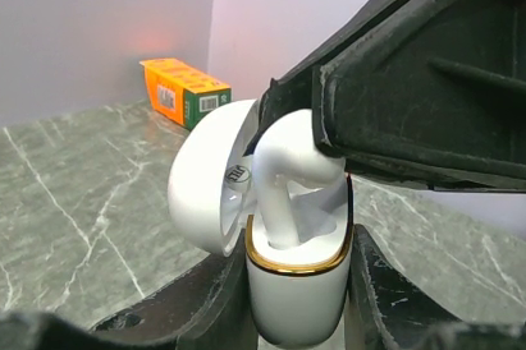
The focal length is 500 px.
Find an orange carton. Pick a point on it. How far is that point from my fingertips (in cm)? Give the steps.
Where the fingertips would meet: pixel (307, 232), depth: about 14.9 cm
Orange carton: pixel (184, 93), depth: about 77.2 cm
Forward = object depth - fingertip depth = 77.2 - 14.9 = 62.3 cm
Right of the fingertips: about -21.3 cm
Down from the fingertips: about -14.0 cm
Straight-line distance = sqrt(forward^2 + right^2 + down^2) = sqrt(62.3^2 + (-21.3)^2 + (-14.0)^2) = 67.3 cm
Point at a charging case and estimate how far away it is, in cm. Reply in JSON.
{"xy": [298, 281], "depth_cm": 10.8}
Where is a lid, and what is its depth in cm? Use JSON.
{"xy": [210, 196], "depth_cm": 11.2}
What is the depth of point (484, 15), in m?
0.119
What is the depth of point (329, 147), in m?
0.091
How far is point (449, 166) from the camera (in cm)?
10.3
